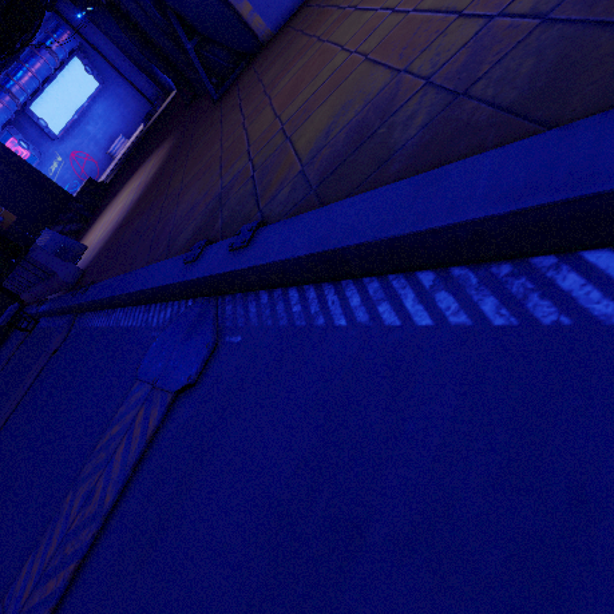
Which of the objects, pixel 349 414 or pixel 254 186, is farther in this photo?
pixel 254 186

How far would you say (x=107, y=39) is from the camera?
28321mm

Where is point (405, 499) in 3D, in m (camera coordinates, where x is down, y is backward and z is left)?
(0.58, -1.25, -0.29)

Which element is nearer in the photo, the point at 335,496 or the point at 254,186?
the point at 335,496

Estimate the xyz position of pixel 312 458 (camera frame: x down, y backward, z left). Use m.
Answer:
(0.58, -1.60, -0.02)

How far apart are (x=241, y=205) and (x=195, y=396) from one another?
1856mm

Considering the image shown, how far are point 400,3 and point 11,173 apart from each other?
19033 millimetres

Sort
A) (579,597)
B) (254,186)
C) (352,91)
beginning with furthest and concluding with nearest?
(254,186), (352,91), (579,597)

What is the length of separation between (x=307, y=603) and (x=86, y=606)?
4.85 ft

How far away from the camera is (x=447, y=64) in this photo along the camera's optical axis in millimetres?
2523

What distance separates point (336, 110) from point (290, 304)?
6.04 ft

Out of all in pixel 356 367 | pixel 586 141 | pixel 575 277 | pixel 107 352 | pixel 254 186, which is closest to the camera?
pixel 575 277

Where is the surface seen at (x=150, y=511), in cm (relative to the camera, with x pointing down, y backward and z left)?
(107, -213, 82)

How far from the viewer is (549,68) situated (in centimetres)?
185

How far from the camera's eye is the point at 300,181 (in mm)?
3072

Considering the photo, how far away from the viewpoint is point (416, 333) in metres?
1.62

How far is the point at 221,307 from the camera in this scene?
3.04 meters

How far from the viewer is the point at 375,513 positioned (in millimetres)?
1294

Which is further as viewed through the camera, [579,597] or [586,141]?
[586,141]

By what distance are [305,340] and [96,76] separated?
46.3 metres

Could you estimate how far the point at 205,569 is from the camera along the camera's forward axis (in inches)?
64.2

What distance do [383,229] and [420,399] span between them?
81 cm

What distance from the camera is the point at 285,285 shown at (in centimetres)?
254
